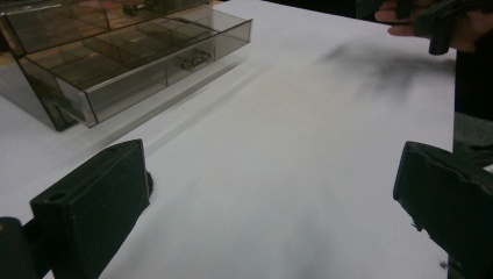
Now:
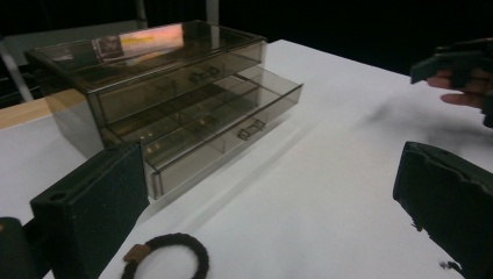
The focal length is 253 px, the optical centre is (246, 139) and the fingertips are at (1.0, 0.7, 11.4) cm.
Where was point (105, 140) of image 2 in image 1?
[29, 74]
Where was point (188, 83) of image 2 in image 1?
[123, 14]
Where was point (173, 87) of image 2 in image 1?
[104, 17]
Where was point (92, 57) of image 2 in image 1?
out of view
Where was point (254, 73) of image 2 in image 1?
[202, 15]
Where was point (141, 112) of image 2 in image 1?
[69, 43]
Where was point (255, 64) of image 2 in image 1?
[201, 4]
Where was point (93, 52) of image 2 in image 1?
out of view
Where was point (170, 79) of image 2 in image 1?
[99, 7]
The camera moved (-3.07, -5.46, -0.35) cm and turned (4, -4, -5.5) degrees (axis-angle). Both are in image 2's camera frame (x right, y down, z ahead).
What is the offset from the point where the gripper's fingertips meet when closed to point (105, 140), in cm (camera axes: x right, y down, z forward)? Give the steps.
In image 1: (29, 74)
Lens distortion: small
Corrected for the turn = (29, 74) rotated by (-4, 4, 5.5) degrees = (67, 77)
Parallax in y = 77 - 140 = -63 px
Pixels from centre = 77 - 139 = -62 px
Depth = (focal length * move down - pixels from centre * move ahead) / parallax = (253 * (-5.46) - (-62) * (-0.35)) / (-63) = (-1381.38 - 21.7) / (-63) = -1403.08 / (-63) = 22.3 cm
Right of the camera ~ -12.6 cm
Down from the camera ~ 0.0 cm
From the fingertips = (right, down, depth) - fingertips = (-12.6, 0.0, 22.3) - (1.0, 0.7, 11.4) = (-13.6, -0.7, 10.9) cm
Between the fingers? no
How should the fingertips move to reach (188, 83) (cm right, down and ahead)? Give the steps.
In image 1: (123, 14)
Lens distortion: small
Corrected for the turn = (123, 14) rotated by (-4, 4, 5.5) degrees = (158, 29)
Parallax in y = 29 - 83 = -54 px
Pixels from centre = 29 - 139 = -110 px
Depth = (focal length * move down - pixels from centre * move ahead) / parallax = (253 * (-5.46) - (-110) * (-0.35)) / (-54) = (-1381.38 - 38.5) / (-54) = -1419.88 / (-54) = 26.3 cm
Right of the camera = (x - centre x) * depth / focal length = (188 - 246) * 26.3 / 253 = -6.0 cm
Down from the camera = (y - centre y) * depth / focal length = (83 - 139) * 26.3 / 253 = -5.8 cm
From the fingertips = (right, down, depth) - fingertips = (-6.0, -5.8, 26.3) - (1.0, 0.7, 11.4) = (-7.0, -6.5, 14.9) cm
Between the fingers? no
